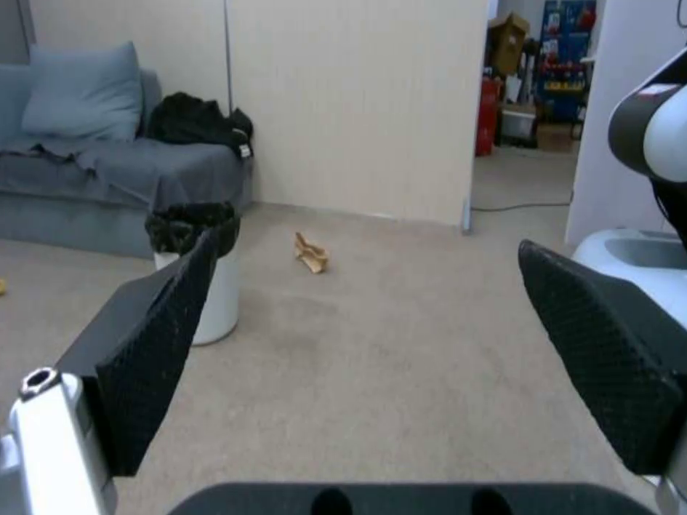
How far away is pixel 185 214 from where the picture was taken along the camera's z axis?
1.049 m

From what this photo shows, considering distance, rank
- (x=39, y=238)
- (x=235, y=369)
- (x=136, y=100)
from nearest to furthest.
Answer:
1. (x=235, y=369)
2. (x=39, y=238)
3. (x=136, y=100)

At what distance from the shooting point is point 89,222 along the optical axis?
1450 mm

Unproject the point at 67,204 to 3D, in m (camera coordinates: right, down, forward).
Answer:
(-1.130, -0.164, 1.451)

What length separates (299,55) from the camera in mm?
1850

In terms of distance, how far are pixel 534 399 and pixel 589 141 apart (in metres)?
1.139

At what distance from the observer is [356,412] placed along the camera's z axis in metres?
0.797

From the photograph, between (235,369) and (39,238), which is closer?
(235,369)

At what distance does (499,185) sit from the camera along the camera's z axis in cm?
265.7

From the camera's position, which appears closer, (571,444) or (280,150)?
(571,444)

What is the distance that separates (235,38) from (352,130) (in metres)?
0.726

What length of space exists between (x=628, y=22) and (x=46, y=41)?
9.861 feet

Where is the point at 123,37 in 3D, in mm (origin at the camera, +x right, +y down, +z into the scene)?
(-1248, -939, 2018)

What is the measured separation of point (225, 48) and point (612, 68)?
1815 mm

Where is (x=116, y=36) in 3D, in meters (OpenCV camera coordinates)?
(-1.296, -0.947, 2.027)

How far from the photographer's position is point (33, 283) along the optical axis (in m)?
1.253

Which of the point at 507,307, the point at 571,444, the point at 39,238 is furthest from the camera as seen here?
the point at 39,238

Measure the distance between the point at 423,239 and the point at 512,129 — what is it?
323.4 centimetres

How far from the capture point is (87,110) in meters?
1.786

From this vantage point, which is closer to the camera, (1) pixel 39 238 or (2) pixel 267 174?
(1) pixel 39 238

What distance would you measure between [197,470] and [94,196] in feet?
3.605

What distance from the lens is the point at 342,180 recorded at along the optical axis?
196.3 centimetres

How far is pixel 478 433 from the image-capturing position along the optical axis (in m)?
0.744
